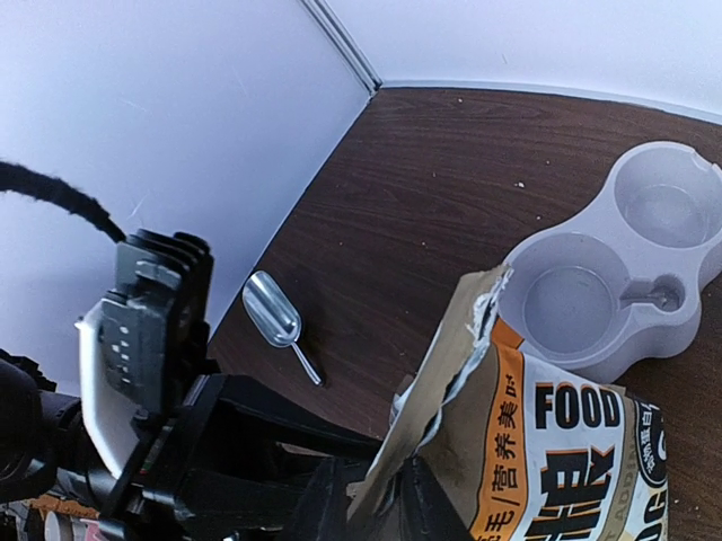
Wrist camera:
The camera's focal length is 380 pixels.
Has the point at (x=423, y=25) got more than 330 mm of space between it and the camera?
yep
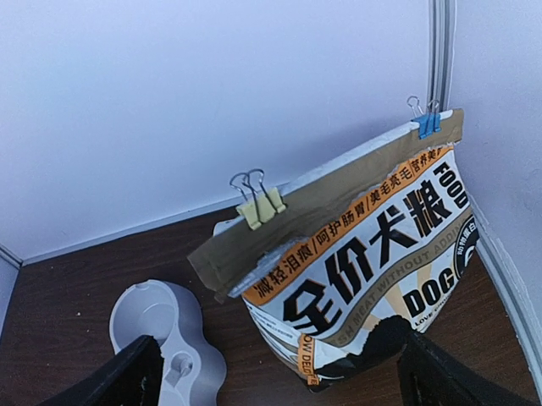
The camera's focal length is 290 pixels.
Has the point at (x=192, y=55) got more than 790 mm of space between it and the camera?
nope
